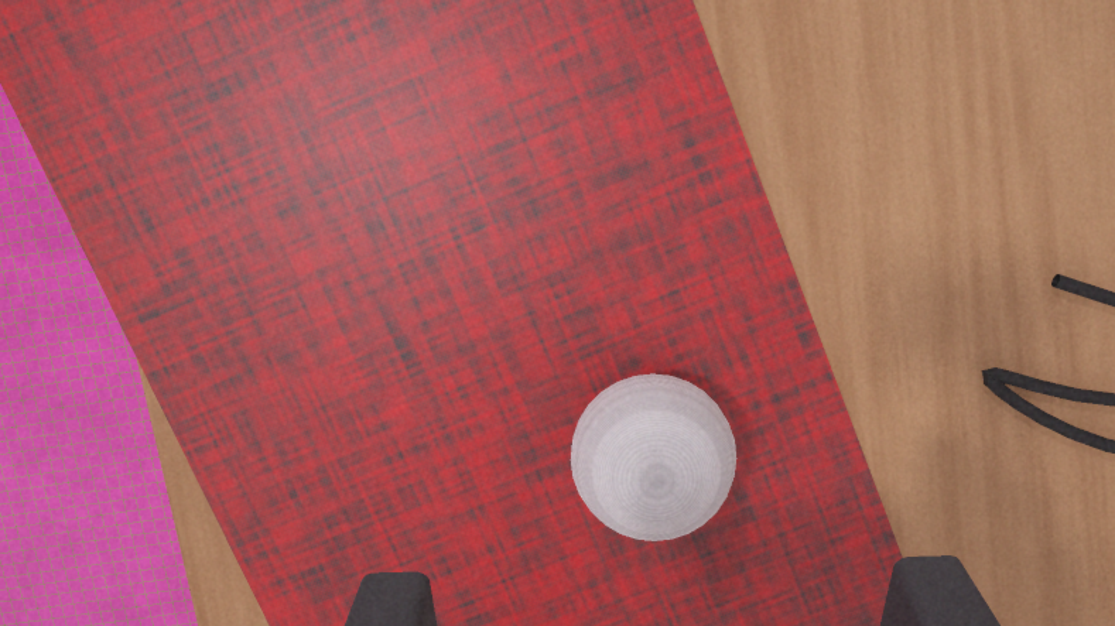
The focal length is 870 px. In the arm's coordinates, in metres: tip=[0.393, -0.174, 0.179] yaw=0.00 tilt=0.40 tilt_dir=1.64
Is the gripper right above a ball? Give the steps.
Ball: at (653, 457)
Where the gripper would land: (633, 411)
Offset right in the picture ≈ 0.006 m
Offset up in the picture ≈ -0.012 m
Picture right, in the arm's axes = (cos(yaw), sin(yaw)) = (cos(0.00), sin(0.00)) = (1.000, 0.000)
Picture up, in the arm's axes = (-sin(yaw), cos(yaw)) = (0.000, 1.000)
Move = offset right * picture right + offset up * picture up = 0.006 * (1.000, 0.000) + (-0.012) * (0.000, 1.000) = (0.006, -0.012) m
Goal = tip + move = (0.393, -0.174) + (0.006, -0.012) = (0.399, -0.186) m
Length of the move = sqrt(0.006^2 + (-0.012)^2) = 0.013 m
Lined up (within 0.02 m)? 0.013 < 0.02, so yes
